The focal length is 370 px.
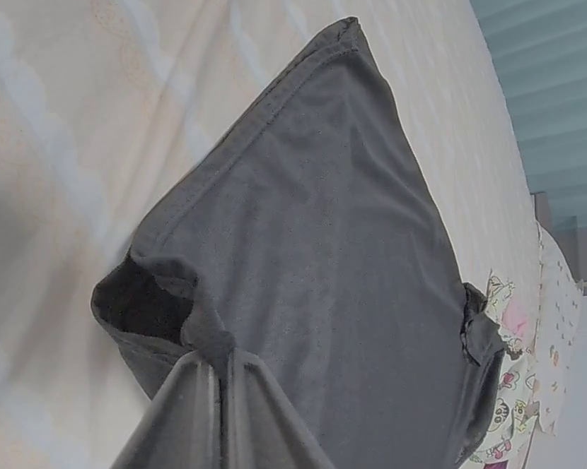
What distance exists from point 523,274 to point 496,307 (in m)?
0.515

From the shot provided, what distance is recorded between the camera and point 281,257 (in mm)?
232

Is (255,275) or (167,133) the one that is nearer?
(167,133)

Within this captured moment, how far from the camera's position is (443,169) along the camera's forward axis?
50.3 cm

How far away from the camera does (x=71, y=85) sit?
0.134 m

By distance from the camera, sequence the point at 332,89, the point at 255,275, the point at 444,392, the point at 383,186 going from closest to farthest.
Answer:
the point at 255,275, the point at 332,89, the point at 383,186, the point at 444,392

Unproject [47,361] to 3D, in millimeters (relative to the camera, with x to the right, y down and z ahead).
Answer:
(-98, 57, 129)

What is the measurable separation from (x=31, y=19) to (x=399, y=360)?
39.1 centimetres

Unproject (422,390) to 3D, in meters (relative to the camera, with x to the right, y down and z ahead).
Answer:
(0.148, 0.176, 0.409)

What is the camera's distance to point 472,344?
1.777 ft

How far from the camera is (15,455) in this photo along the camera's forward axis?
0.397 ft

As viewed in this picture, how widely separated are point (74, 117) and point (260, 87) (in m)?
0.130

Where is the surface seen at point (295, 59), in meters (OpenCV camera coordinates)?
(0.005, -0.130, 0.259)

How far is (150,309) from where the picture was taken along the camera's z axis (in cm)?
15.3

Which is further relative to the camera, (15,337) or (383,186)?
(383,186)

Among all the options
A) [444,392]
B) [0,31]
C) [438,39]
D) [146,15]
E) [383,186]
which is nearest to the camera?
[0,31]

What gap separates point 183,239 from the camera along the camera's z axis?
0.179 meters

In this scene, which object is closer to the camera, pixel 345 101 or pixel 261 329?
pixel 261 329

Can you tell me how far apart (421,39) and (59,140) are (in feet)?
1.781

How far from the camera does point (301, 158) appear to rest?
24.9cm

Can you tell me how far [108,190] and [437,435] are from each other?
0.493 m

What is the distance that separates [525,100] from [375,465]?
1.682m

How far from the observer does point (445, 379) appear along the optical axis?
1.545 feet
